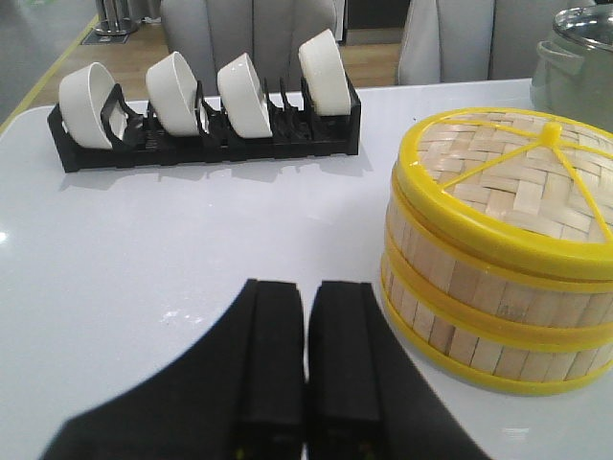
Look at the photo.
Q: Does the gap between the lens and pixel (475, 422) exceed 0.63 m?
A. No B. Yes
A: A.
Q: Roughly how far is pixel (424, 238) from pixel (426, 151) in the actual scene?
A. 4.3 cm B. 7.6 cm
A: B.
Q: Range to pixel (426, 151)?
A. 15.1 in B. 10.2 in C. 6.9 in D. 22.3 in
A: A.
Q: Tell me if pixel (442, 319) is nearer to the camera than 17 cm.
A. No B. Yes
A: A.
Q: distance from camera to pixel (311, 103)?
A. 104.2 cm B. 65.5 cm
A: B.
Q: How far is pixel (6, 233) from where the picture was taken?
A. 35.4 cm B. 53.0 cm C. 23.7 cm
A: B.
